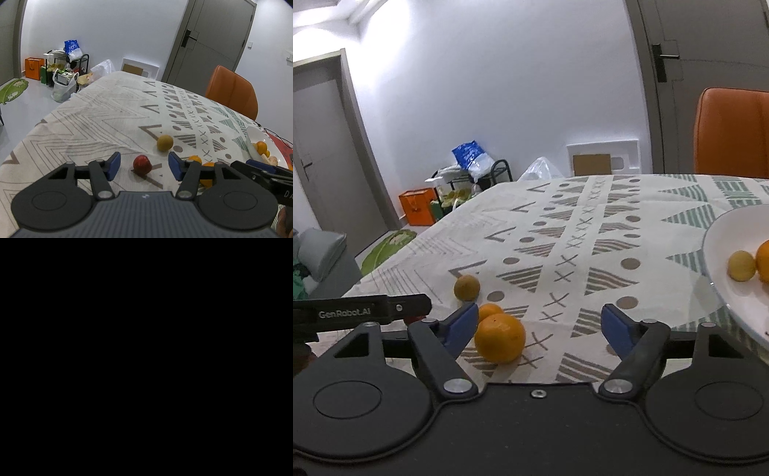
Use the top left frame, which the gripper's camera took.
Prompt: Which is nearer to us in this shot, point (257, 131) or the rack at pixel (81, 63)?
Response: point (257, 131)

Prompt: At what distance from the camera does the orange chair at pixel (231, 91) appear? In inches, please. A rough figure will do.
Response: 29in

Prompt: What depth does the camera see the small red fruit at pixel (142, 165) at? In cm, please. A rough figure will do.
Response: 16cm

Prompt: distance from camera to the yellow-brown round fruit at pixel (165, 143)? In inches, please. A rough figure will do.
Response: 8in

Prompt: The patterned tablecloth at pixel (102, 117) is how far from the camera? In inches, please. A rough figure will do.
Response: 9in

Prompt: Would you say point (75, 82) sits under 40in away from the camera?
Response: no

